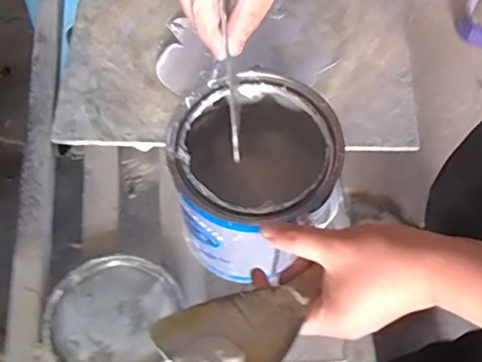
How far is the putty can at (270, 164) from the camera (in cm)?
55.1
